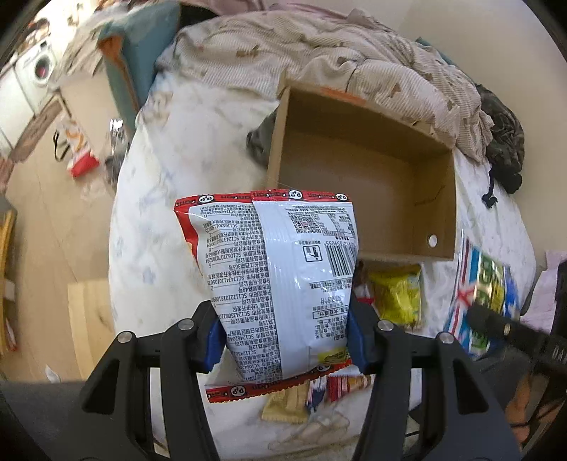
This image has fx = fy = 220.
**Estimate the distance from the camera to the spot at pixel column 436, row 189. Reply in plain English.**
About 29.5 centimeters.

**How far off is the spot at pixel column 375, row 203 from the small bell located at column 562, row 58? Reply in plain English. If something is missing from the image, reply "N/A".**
N/A

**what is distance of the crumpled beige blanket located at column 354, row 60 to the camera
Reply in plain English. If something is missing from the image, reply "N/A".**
It's about 42.7 centimeters away.

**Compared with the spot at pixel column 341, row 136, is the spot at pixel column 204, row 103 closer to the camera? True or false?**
false

